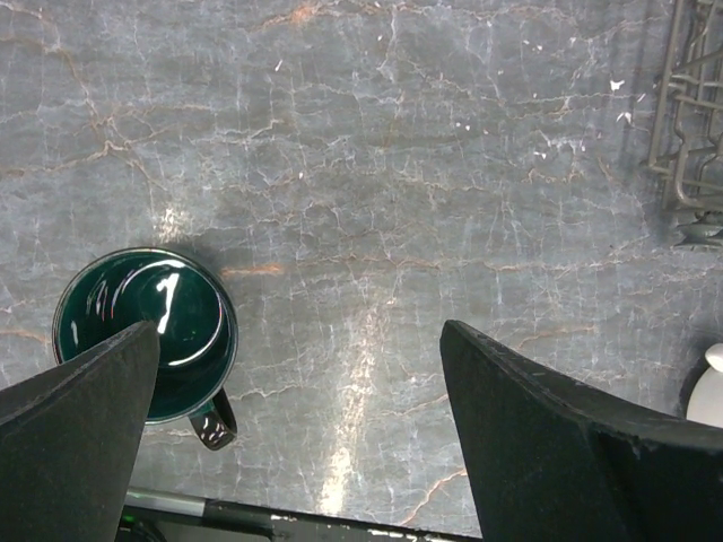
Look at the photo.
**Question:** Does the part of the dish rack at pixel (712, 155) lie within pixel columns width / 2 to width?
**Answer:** Yes.

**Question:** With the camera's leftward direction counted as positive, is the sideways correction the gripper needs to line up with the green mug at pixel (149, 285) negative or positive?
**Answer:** Positive.

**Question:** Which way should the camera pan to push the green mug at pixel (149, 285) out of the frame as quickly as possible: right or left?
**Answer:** Right.

